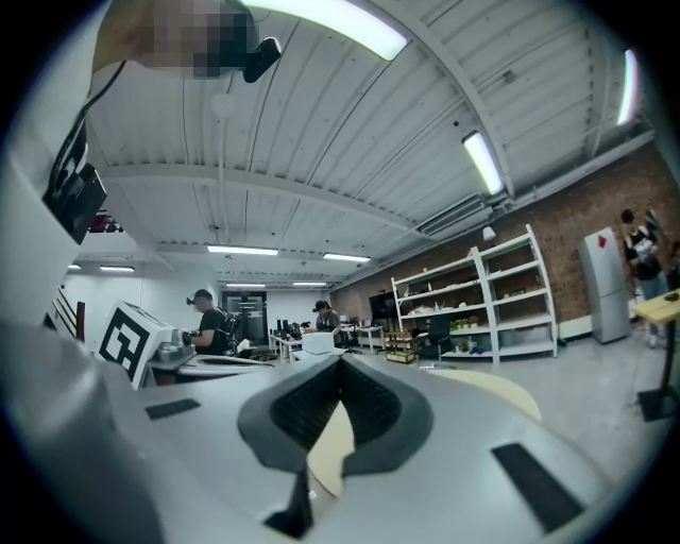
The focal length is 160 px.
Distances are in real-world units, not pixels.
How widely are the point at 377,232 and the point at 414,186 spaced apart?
1.362m

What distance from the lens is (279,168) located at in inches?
61.86

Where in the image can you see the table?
(499, 388)

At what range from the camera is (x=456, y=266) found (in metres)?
2.732

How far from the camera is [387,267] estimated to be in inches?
186.69

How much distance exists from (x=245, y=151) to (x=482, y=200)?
3441 mm

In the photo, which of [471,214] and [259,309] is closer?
[471,214]

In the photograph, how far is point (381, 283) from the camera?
490.4cm

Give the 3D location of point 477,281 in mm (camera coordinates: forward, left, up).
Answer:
(2203, -2251, -98)

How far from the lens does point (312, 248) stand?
3.701 metres

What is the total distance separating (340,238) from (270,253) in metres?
1.488

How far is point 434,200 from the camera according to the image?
2.363 meters

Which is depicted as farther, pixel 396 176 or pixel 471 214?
pixel 471 214

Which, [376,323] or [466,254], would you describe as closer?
[466,254]

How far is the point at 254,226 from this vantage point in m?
2.558

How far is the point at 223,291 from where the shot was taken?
463.0cm

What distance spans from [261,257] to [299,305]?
2.164 meters

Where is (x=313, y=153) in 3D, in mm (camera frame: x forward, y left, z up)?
(1460, 296, 1295)
